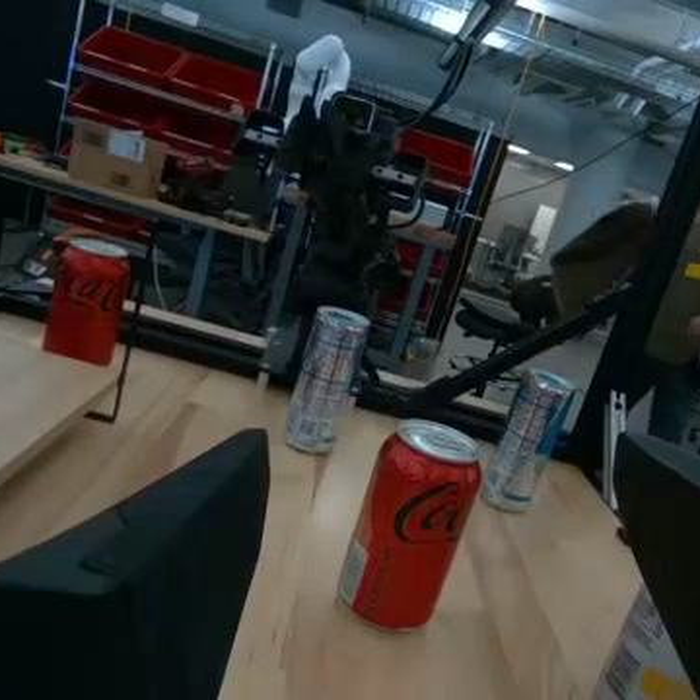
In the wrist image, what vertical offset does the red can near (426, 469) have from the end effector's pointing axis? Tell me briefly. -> Around 130mm down, I think.
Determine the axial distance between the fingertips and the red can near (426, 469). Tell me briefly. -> About 223mm, forward only.
